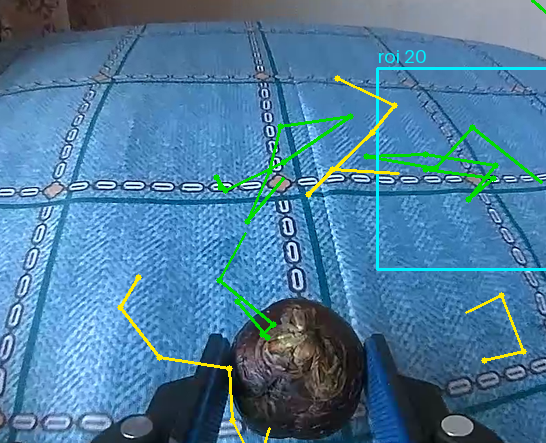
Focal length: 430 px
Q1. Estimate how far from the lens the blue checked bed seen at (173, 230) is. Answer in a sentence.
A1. I'd estimate 20.1 cm.

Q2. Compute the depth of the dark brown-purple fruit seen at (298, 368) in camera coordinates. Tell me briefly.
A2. Looks like 10.3 cm.

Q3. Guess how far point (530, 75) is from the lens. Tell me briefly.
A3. Looks like 38.9 cm.

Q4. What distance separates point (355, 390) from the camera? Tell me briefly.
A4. Depth: 10.8 cm.

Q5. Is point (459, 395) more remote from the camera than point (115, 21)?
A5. No

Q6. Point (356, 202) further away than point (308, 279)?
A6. Yes

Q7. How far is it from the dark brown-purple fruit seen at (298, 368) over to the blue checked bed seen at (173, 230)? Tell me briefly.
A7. Looks like 11.7 cm.

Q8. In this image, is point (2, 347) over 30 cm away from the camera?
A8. No

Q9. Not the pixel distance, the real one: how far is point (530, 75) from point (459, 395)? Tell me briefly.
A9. approx 39.2 cm

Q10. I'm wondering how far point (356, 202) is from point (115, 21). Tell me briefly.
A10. Around 100.5 cm.

